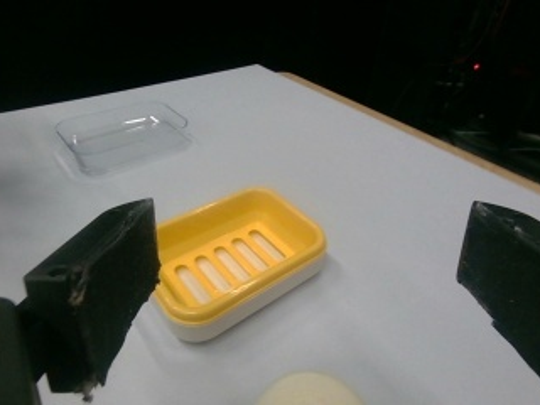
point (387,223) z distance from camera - 35.6 centimeters
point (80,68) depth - 88.5 centimeters
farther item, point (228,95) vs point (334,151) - point (228,95)
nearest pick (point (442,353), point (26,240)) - point (442,353)
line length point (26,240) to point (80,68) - 72.6 centimeters
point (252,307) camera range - 24.9 centimeters
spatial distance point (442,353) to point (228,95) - 46.9 centimeters
